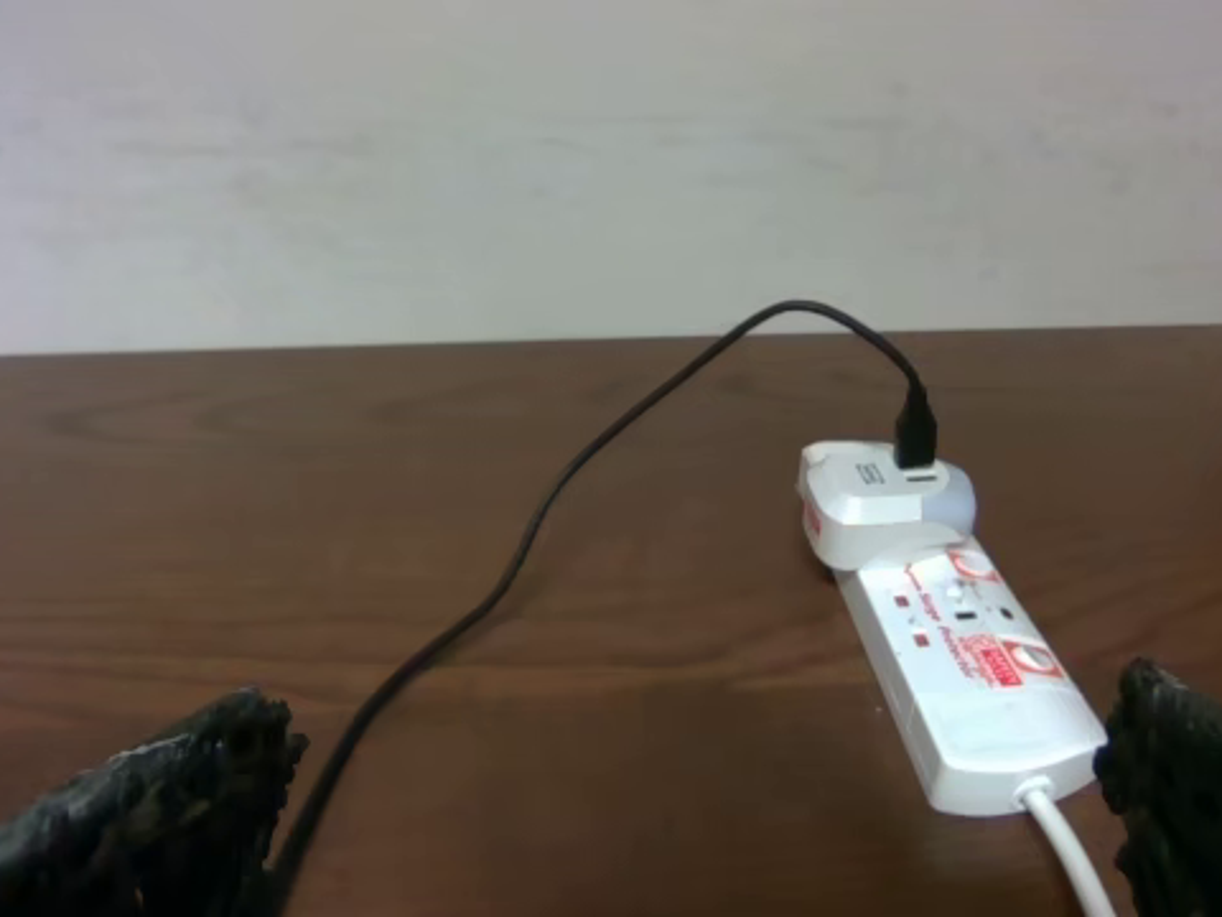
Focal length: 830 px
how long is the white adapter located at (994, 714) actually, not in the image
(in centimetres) approx. 15.6 centimetres
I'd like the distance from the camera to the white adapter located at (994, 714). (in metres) approx. 0.282 metres
